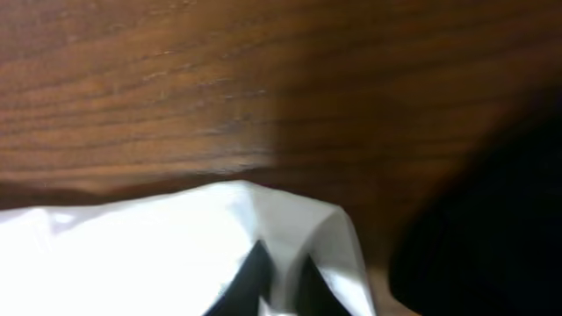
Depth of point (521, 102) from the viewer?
7.4 cm

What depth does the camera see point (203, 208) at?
9.9 cm

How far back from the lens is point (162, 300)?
11.5 cm

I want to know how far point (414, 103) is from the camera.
8.0 cm

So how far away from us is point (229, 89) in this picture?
8.9 cm

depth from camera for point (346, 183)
8.9 cm

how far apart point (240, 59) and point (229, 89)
1.0 cm

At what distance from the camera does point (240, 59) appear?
8.6 cm

